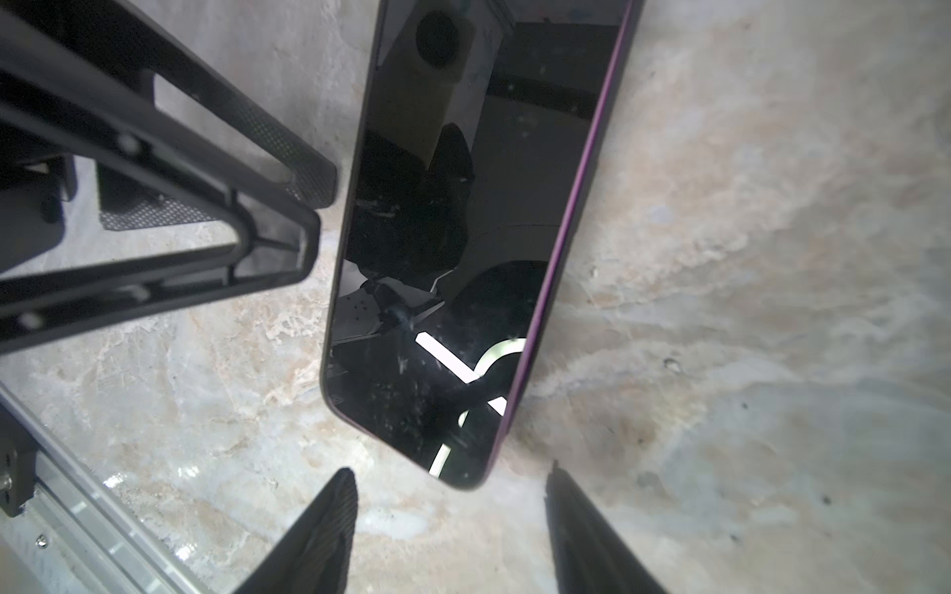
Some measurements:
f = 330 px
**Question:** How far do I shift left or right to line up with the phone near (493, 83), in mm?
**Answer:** 14 mm to the right, approximately.

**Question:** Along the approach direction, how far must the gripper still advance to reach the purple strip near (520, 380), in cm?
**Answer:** 1.7 cm from the fingertips.

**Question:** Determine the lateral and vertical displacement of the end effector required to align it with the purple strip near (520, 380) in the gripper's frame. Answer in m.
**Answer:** To line the gripper up with the purple strip near (520, 380) in its own frame, it should move 0.022 m to the right and 0.022 m up.

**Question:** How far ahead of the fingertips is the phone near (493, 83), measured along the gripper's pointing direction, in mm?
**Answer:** About 46 mm along the axis.

